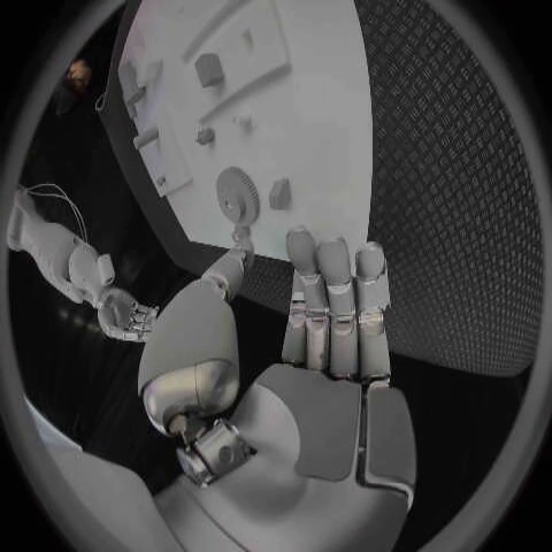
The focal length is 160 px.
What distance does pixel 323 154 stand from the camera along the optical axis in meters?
0.109

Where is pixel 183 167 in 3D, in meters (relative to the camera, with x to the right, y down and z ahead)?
(-0.138, -0.127, 0.182)

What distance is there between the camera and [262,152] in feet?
0.430

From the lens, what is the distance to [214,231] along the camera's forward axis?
0.864 feet

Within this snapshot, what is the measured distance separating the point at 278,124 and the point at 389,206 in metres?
0.108

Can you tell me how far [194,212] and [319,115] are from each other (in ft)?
0.818

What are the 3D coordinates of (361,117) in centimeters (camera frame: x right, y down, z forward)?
(5.8, -8.8, 7.8)

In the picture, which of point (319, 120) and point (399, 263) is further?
point (399, 263)

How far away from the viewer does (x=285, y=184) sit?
0.429 feet

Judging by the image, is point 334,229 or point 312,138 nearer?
point 312,138

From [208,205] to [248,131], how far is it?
0.132m

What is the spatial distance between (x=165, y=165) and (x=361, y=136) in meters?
0.277

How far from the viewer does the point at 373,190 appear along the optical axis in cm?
10.8

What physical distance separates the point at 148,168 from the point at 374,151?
36.9 centimetres

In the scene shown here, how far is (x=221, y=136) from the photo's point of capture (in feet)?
0.448

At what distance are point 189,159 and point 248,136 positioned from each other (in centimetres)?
11.5

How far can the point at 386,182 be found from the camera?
0.097m

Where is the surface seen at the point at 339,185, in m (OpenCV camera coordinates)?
(0.052, -0.061, 0.118)

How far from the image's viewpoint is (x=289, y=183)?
0.458 feet

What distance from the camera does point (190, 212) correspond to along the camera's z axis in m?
0.266
